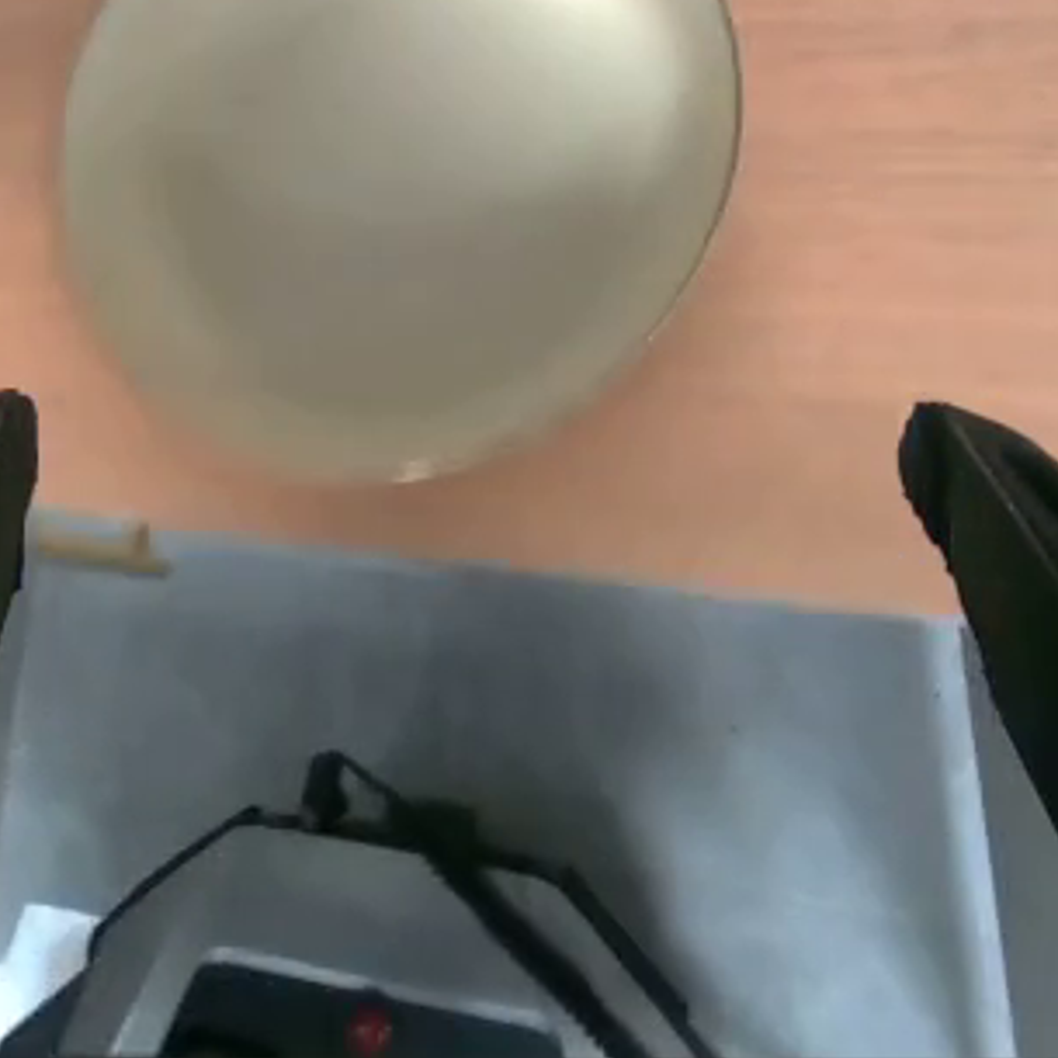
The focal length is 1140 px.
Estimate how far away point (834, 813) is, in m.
0.906
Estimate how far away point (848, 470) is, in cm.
22.9
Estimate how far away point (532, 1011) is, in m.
0.736
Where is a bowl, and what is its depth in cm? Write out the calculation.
Pixel: (404, 150)
Opposite edges: (64, 159), (733, 159)
Size in the image = 733 - 64 = 669 px
True size ≈ 15.8 cm
Depth = focal length × true size / size in the image = 1140 × 15.8 / 669 = 26.9 cm
